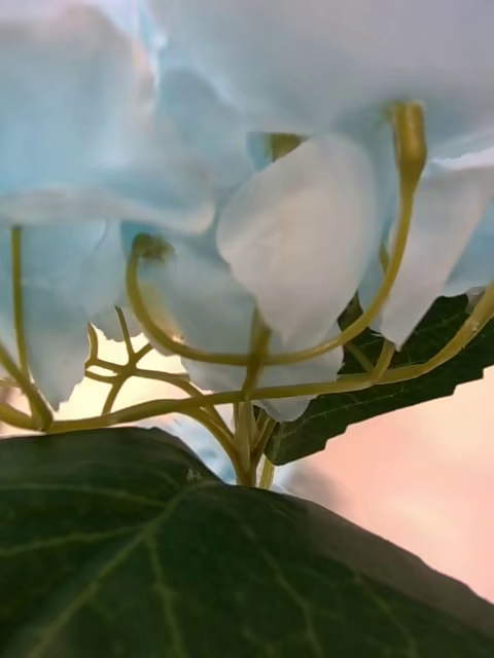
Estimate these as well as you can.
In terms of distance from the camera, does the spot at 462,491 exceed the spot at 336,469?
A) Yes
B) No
B)
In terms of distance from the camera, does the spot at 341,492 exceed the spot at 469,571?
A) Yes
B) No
A)
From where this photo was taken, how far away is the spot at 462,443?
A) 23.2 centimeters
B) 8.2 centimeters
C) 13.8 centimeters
A)
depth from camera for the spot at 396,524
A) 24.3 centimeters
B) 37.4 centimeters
A)
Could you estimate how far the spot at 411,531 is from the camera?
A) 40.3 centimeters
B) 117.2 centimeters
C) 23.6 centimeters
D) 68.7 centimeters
C)
